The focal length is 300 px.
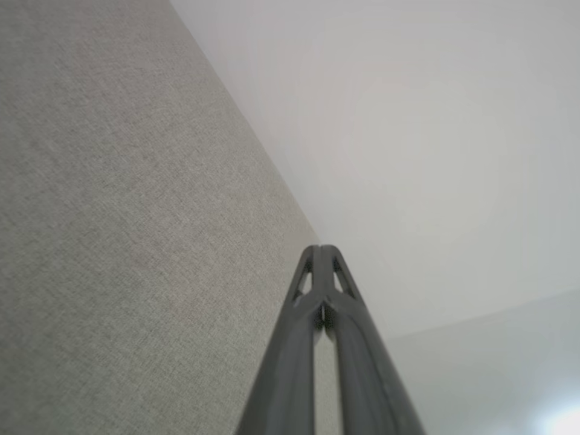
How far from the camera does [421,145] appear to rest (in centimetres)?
55.0

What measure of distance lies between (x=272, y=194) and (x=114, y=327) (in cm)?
23.9

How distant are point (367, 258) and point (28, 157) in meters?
0.672

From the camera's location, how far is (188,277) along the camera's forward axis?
0.713ft

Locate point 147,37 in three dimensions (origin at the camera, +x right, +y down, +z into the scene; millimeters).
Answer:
(-135, -171, 287)

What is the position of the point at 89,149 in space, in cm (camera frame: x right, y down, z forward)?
(-12.1, -4.2, 19.0)

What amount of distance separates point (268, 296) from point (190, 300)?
0.090m

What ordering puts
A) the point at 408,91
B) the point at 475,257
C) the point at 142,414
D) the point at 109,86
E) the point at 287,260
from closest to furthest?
the point at 142,414, the point at 109,86, the point at 287,260, the point at 408,91, the point at 475,257

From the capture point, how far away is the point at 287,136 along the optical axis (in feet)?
1.962

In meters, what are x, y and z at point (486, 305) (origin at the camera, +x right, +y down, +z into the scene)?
(0.518, 0.233, 0.743)

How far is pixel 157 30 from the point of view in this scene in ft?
1.020

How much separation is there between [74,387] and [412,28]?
575 mm

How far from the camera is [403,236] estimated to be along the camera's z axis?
677 millimetres

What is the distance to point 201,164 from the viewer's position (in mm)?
276

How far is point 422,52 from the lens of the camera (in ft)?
1.529

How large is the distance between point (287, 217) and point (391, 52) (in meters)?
0.340

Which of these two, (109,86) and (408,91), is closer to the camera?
(109,86)

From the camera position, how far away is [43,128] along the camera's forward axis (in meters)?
0.171

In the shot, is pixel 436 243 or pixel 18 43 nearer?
pixel 18 43

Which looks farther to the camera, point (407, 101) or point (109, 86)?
point (407, 101)

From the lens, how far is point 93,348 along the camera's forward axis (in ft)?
0.517

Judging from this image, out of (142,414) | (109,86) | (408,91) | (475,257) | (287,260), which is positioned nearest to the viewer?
(142,414)

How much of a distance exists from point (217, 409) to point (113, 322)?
0.090 metres
